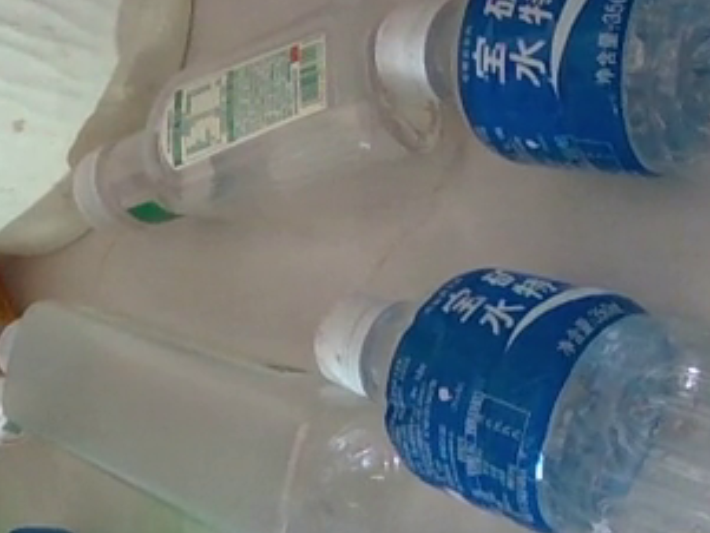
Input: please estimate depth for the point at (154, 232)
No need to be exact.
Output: 42 centimetres, roughly.
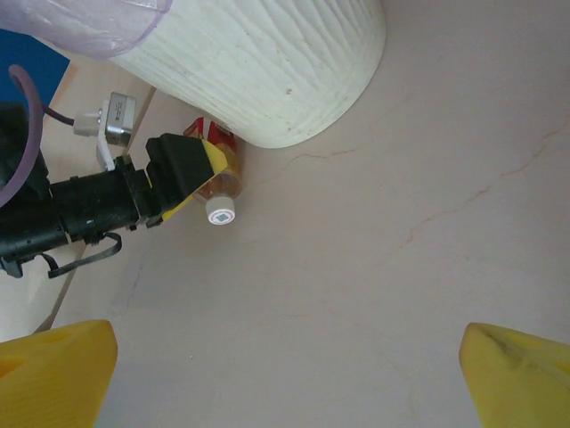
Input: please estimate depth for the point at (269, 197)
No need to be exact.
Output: 39 centimetres, roughly.
